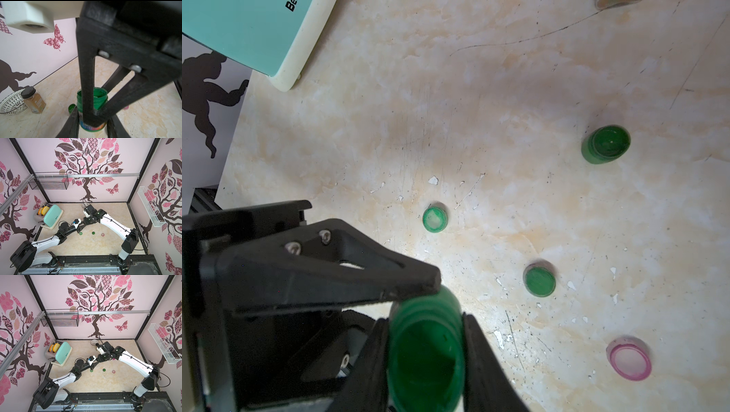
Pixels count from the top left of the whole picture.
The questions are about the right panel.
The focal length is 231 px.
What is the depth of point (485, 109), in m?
0.29
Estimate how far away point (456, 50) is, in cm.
30.9
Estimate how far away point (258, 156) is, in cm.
45.3
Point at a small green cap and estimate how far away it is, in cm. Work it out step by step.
Location: (434, 219)
Opposite edges: (426, 210), (444, 228)
Apparent size = √((444 - 426)² + (228 - 210)²) = 25 px
Real size ≈ 3.3 cm
Depth = focal length · real size / apparent size = 231 · 3.3 / 25 = 30.5 cm
